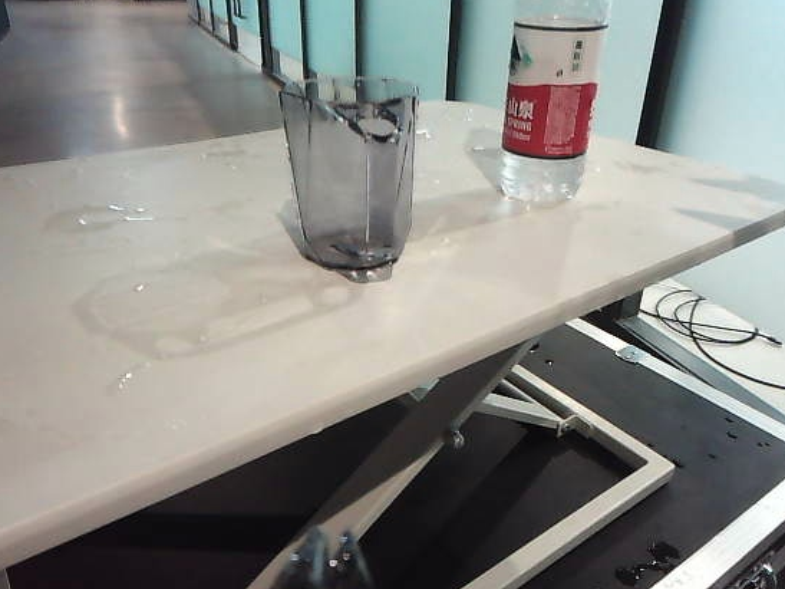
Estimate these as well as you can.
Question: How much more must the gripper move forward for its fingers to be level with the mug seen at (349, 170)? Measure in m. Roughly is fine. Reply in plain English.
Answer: Measured along the approach axis, the fingertips are short of the mug seen at (349, 170) by 0.28 m.

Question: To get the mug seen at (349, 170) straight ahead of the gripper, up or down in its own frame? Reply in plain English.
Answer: In the gripper's frame, pointing straight at the mug seen at (349, 170) requires the gripper to move down.

